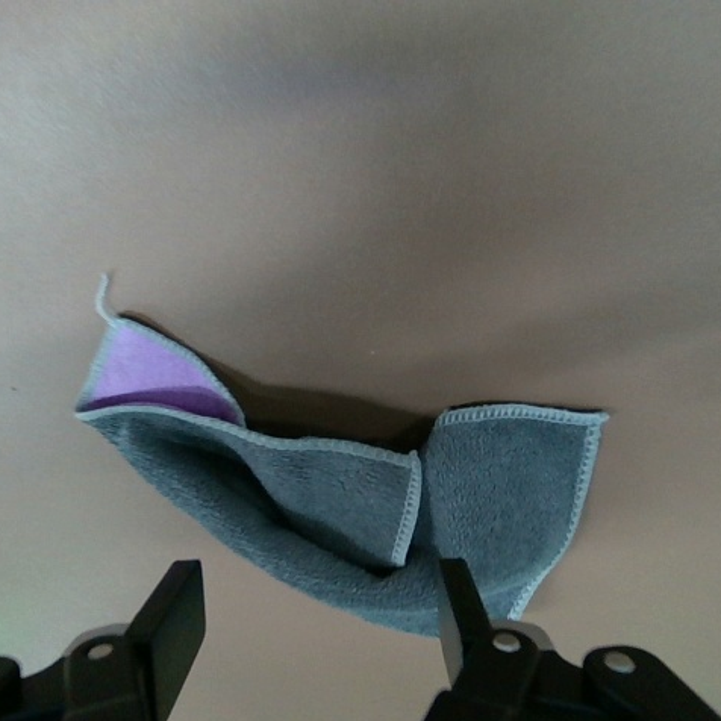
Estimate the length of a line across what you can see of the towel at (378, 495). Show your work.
Physical span ≈ 21.7 cm
Edges: (106, 438), (572, 536)
Apparent span = sqrt((572 - 106)^2 + (536 - 438)^2) = 476 px
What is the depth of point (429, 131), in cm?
17.7
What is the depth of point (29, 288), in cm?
25.6
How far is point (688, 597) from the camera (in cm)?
26.6
